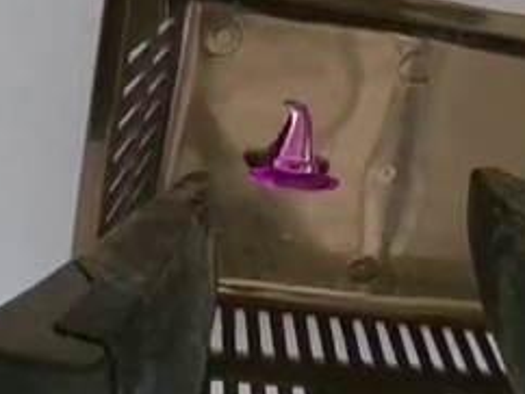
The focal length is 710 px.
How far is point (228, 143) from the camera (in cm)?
18.3
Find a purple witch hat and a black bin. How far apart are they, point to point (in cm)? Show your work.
Purple witch hat: pixel (289, 152), depth ≈ 18.3 cm
Black bin: pixel (452, 172), depth ≈ 19.3 cm
Gap in the image plane ≈ 4.5 cm
Depth gap = 19.3 - 18.3 = 1.0 cm
Total distance = √(gap in the image plane² + depth gap²) = √(4.5² + 1.0²) = 4.6 cm
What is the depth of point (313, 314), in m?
0.196
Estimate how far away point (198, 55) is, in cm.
17.5
